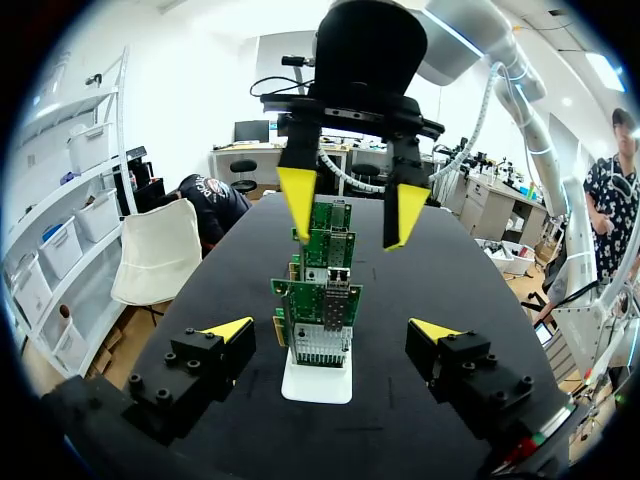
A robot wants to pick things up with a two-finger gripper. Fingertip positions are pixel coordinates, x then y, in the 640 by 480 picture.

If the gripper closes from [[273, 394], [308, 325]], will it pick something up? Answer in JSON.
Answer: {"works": false, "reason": "misses"}

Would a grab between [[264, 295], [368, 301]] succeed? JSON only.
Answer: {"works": true}

